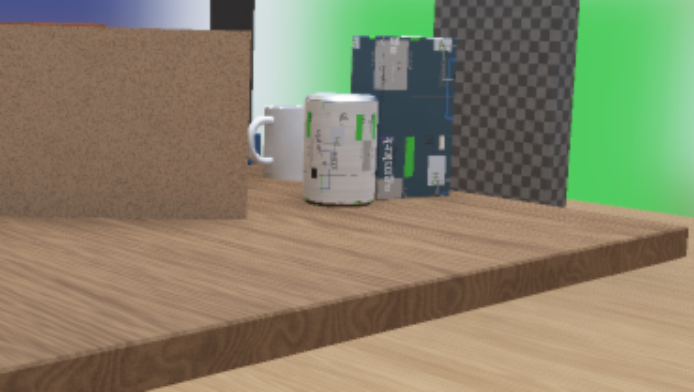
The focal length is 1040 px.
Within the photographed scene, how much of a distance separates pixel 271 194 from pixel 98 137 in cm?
24.6

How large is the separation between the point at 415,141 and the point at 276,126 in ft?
0.63

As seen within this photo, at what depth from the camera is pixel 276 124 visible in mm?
1219

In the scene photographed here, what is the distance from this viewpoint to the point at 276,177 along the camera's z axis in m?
1.23

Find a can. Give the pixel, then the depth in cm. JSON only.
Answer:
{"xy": [340, 150], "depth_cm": 102.1}

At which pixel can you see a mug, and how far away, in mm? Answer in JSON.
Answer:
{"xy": [280, 141], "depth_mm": 1219}

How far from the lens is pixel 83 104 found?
90.5cm

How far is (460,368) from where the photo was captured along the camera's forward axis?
2.79 m

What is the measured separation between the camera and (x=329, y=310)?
0.66m

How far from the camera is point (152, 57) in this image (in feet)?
2.98

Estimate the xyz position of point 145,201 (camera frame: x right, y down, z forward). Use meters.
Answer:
(-0.182, 0.005, 0.926)

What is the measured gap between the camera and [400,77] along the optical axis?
1087mm

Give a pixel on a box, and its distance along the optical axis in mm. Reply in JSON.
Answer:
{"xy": [409, 111], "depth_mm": 1099}

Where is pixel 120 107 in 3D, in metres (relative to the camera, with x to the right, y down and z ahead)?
(-0.201, -0.078, 0.911)

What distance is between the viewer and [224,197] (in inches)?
36.85

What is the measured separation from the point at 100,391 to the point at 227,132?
42.2 cm
